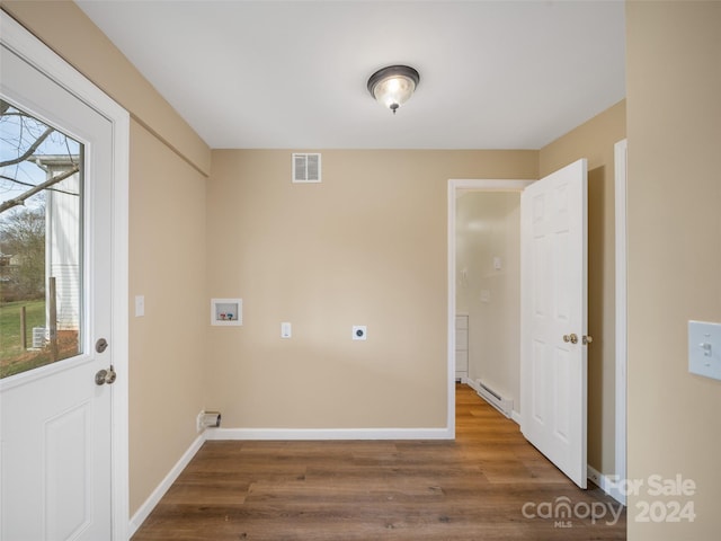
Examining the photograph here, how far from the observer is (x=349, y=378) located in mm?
2670

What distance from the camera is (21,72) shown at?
42.4 inches

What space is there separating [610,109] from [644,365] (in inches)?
75.7

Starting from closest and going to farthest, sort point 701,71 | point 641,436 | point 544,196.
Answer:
point 701,71 < point 641,436 < point 544,196

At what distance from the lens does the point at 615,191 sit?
1.97 metres

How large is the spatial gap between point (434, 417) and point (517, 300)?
1.35 meters

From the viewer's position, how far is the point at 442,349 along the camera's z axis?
2682 mm

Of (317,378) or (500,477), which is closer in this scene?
(500,477)

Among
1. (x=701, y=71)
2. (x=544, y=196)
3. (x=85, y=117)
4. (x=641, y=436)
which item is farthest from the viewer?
(x=544, y=196)

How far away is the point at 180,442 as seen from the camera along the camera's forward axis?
222 cm

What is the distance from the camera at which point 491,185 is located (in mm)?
2703

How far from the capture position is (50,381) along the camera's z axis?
1.21 m

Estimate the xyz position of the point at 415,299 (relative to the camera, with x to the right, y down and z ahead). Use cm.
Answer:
(47, 25, 269)

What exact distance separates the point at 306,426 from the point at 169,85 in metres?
2.61

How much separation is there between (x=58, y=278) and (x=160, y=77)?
3.87 feet

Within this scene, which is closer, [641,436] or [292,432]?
[641,436]

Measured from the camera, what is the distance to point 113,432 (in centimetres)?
156

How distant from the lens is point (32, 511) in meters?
1.14

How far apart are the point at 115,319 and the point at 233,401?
1.40 metres

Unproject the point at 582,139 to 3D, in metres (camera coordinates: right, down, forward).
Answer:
(1.59, -0.94, 2.24)

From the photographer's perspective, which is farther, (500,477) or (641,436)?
(500,477)

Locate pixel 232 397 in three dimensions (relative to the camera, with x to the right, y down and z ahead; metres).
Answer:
(-1.08, 1.07, 2.64)

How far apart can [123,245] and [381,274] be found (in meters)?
1.77
